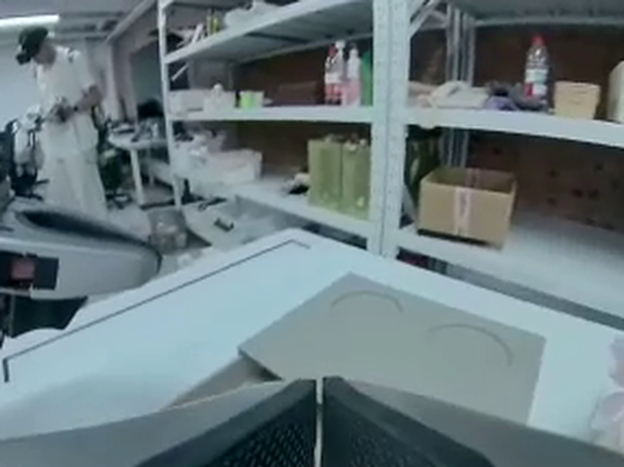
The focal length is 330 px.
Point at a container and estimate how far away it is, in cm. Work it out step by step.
Location: (463, 204)
Edge pixels: (420, 194), (512, 211)
Apparent size = sqrt((512 - 420)^2 + (211 - 194)^2) = 94 px
Physical size: about 28.1 cm
Depth = focal length * physical size / apparent size = 330 * 28.1 / 94 = 98.6 cm
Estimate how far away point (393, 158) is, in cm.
107.5
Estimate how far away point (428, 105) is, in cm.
95.5
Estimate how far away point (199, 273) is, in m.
0.52
